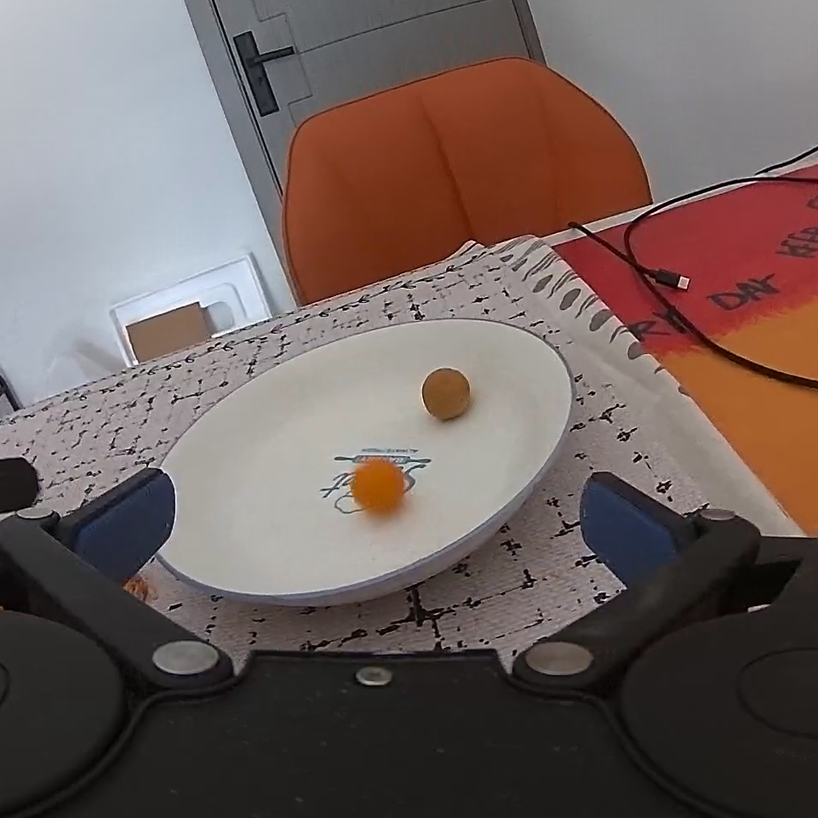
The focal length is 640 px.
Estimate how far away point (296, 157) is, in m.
0.784
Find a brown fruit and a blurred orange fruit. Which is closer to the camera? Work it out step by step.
Brown fruit: at (445, 393), depth: about 31.9 cm
Blurred orange fruit: at (380, 485), depth: about 27.3 cm
Compare the depths: 27.3 < 31.9
Closer to the camera: blurred orange fruit
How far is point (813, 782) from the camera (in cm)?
3.2
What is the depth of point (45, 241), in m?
1.709
